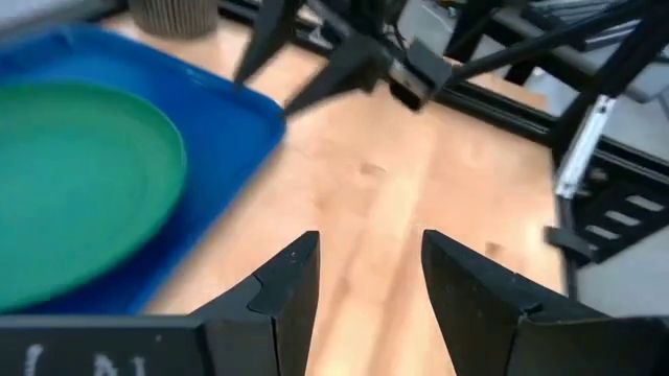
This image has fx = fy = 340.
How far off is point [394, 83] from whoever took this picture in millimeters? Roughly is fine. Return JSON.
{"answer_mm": 240}
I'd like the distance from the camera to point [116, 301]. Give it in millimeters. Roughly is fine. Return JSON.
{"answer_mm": 273}
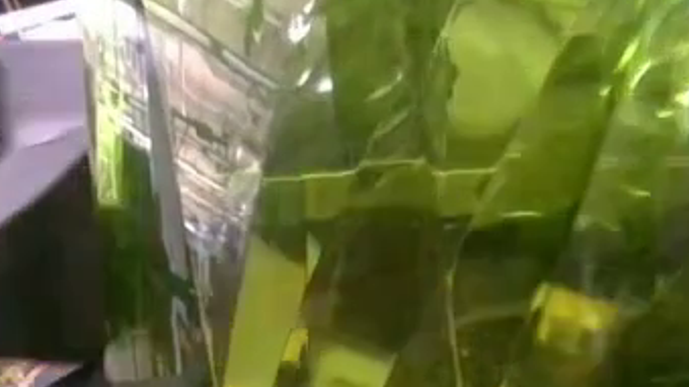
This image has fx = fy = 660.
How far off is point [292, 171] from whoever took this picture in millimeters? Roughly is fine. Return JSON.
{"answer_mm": 66}
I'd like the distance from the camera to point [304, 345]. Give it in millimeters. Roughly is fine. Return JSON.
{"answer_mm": 69}
